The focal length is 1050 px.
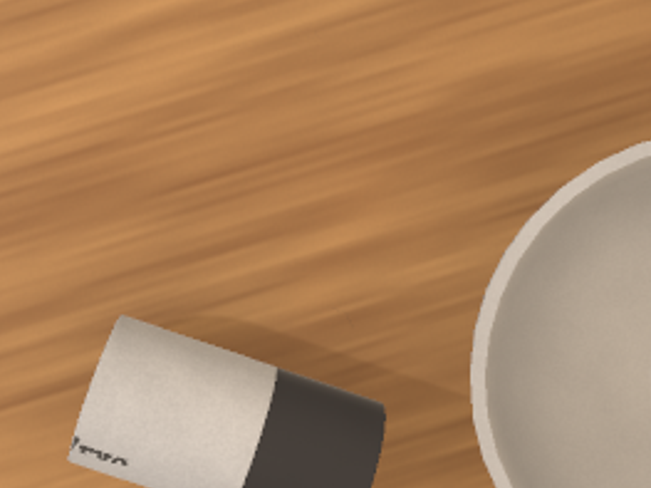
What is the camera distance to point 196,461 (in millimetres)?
213

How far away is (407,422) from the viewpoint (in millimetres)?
249

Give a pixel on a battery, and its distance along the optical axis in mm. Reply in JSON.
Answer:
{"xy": [228, 432], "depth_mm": 213}

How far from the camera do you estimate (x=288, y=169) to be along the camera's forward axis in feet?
0.794

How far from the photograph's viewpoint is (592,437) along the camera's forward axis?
0.814 ft
